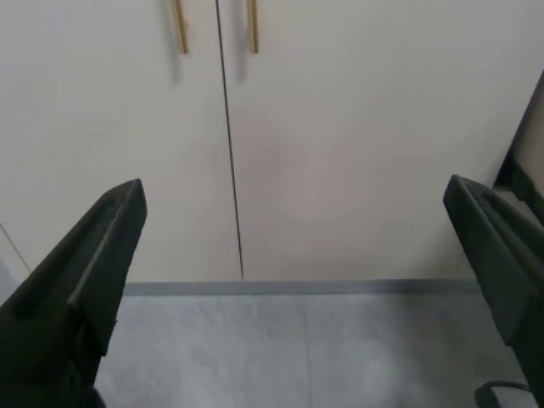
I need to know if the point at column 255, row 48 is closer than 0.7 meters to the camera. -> Yes
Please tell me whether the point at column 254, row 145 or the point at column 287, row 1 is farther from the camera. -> The point at column 254, row 145
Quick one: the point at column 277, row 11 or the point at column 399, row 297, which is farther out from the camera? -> The point at column 399, row 297
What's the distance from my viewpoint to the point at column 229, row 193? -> Roughly 0.575 meters
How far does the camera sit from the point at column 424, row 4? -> Roughly 0.414 meters
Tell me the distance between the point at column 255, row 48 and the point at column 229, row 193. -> Roughly 0.216 meters
